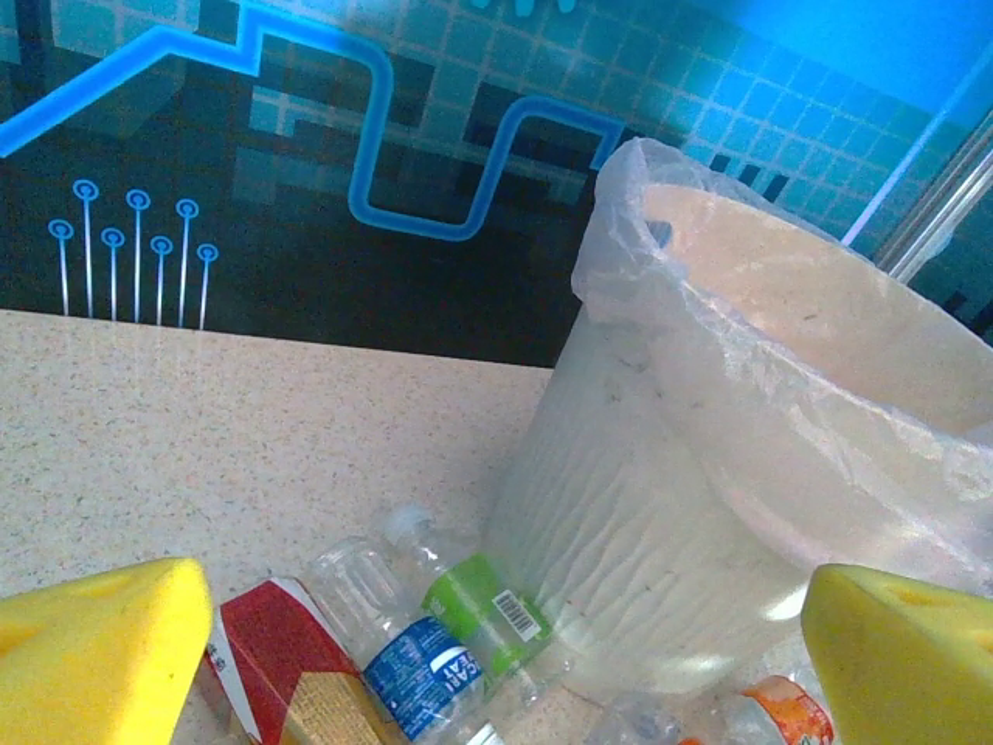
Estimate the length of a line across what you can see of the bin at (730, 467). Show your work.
Actual size: about 32.5 cm
Opposite edges: (701, 684), (839, 249)
Size in pixels = sqrt((839 - 701)^2 + (684 - 249)^2) = 456 px
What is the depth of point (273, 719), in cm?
29.8
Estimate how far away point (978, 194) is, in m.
0.689
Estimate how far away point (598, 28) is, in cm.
50.7
